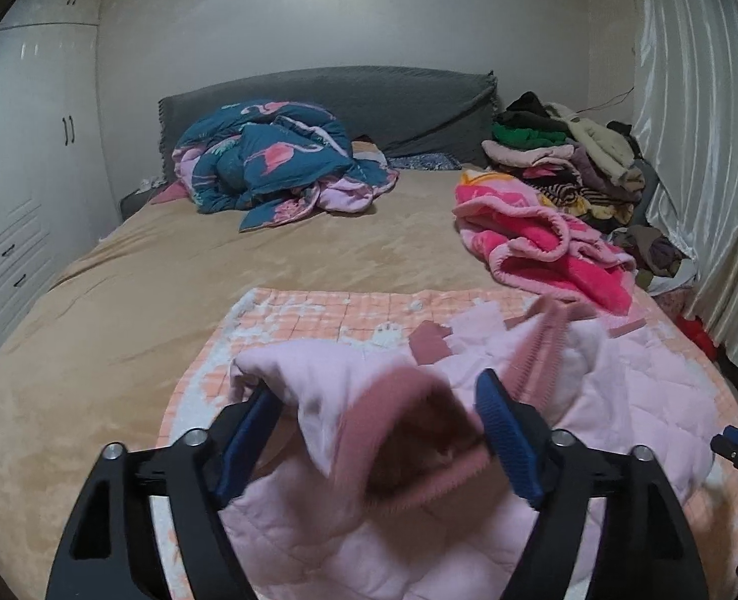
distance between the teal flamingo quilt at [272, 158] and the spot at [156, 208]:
0.812 m
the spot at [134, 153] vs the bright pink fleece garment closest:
The bright pink fleece garment
